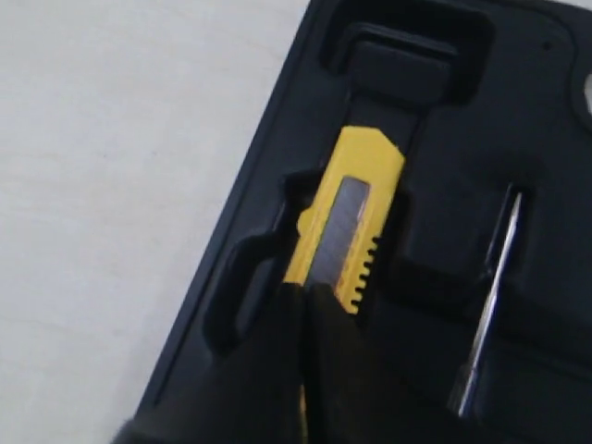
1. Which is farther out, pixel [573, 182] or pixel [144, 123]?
Pixel [144, 123]
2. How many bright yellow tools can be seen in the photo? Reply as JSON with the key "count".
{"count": 1}
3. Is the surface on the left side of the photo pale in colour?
Yes, the surface on the left is pale.
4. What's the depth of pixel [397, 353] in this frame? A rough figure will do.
About 5 inches
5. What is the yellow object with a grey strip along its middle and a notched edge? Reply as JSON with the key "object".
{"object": "utility knife"}
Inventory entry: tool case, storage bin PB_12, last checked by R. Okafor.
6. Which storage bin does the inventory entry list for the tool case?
Bin PB_12
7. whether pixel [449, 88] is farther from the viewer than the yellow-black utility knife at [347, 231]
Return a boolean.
True
